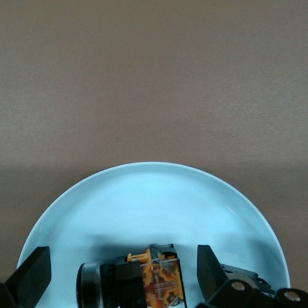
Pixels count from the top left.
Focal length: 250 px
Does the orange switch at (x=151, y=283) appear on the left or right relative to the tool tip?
From what I can see, right.
